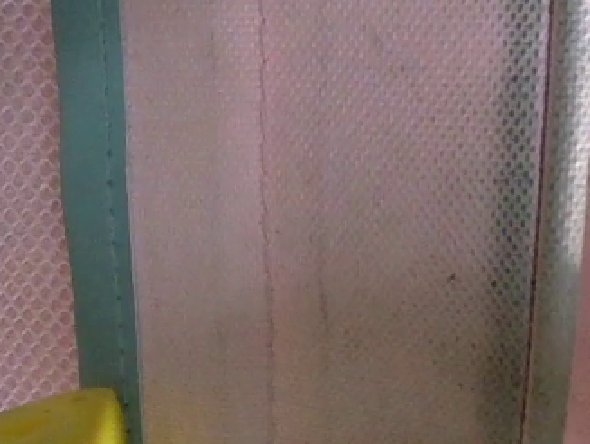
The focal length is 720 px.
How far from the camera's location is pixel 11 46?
98 millimetres

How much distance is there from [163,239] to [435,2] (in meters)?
0.049

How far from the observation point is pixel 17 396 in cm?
10.9

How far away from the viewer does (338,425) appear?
10.4 cm

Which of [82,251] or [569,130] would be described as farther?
[82,251]

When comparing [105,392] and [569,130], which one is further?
[105,392]

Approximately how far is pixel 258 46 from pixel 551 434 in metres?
0.065

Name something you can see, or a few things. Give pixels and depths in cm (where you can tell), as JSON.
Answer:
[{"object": "student bag", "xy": [343, 145], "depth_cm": 9.2}, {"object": "grey reflective strip", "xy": [91, 91], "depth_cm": 9.6}, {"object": "pale piping cord", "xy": [580, 237]}]

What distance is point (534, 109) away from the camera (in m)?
0.082

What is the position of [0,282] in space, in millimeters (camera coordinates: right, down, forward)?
(-41, 8, 107)

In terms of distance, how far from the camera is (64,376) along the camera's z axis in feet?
0.354

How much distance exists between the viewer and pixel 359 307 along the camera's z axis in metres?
0.098

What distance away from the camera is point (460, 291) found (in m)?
0.093

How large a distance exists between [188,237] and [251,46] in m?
0.028

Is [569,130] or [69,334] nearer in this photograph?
[569,130]

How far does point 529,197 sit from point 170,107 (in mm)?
48

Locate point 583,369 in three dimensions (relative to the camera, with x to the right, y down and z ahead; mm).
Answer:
(45, 23, 108)

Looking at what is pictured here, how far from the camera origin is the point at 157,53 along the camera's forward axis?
93mm
